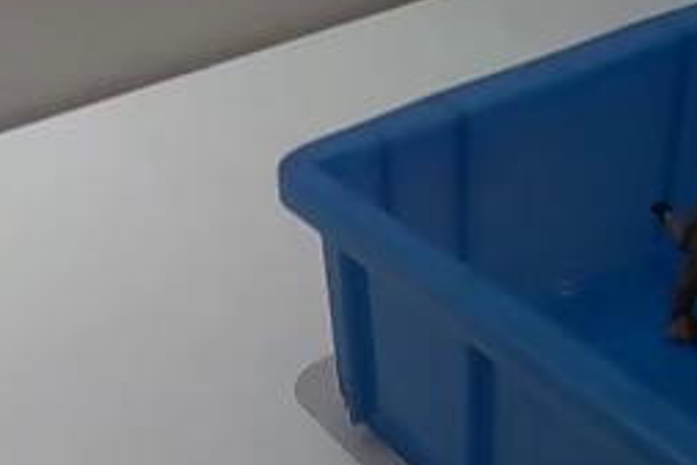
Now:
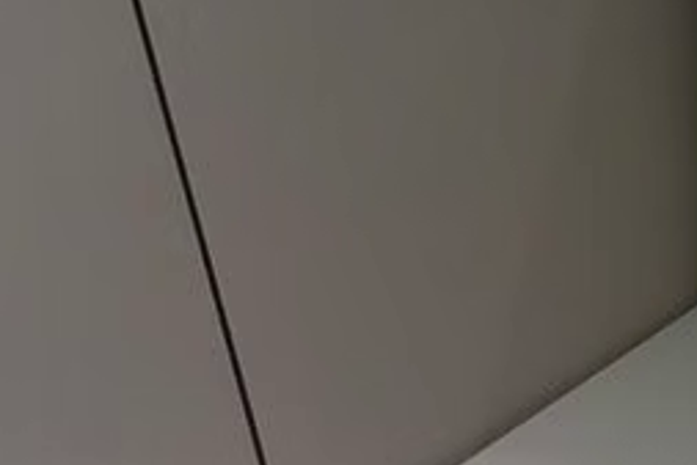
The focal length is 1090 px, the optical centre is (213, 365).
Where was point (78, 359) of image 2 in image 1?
out of view
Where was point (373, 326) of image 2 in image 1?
out of view
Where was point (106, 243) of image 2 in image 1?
out of view
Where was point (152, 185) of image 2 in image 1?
out of view
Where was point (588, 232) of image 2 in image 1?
out of view
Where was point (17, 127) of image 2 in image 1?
out of view
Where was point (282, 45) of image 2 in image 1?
out of view
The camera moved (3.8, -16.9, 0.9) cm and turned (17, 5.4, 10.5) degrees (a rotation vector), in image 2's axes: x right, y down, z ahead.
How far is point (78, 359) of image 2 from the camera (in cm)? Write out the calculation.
Same point in image 1: out of view, so can't triangulate
Estimated depth: about 51.2 cm
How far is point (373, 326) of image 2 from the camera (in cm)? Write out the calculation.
Same point in image 1: out of view, so can't triangulate
Estimated depth: about 61.8 cm
